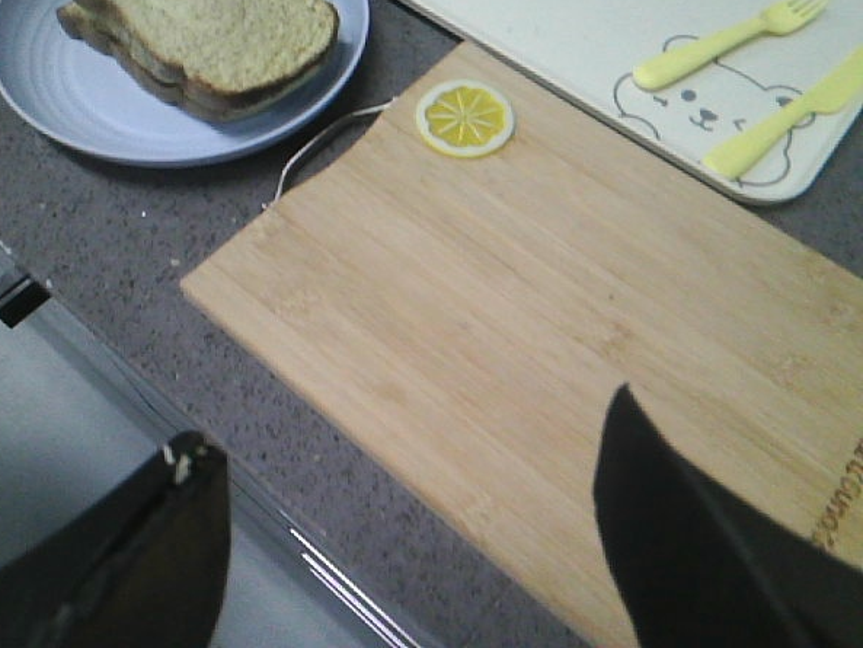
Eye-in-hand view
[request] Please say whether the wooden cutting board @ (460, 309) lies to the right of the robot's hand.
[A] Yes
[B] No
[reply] [A] Yes
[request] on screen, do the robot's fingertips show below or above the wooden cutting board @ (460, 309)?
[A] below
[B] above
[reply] [A] below
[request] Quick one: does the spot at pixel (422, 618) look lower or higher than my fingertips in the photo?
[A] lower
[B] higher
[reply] [A] lower
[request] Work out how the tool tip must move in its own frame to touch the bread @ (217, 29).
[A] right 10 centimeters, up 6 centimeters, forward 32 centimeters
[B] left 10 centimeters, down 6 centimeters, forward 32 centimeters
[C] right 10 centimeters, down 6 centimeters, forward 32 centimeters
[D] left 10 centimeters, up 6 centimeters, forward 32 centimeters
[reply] [D] left 10 centimeters, up 6 centimeters, forward 32 centimeters
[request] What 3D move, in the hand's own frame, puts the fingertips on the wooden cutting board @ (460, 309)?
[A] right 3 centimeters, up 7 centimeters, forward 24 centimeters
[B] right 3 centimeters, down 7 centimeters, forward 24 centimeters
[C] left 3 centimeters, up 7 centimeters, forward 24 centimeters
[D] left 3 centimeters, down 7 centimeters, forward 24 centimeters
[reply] [B] right 3 centimeters, down 7 centimeters, forward 24 centimeters
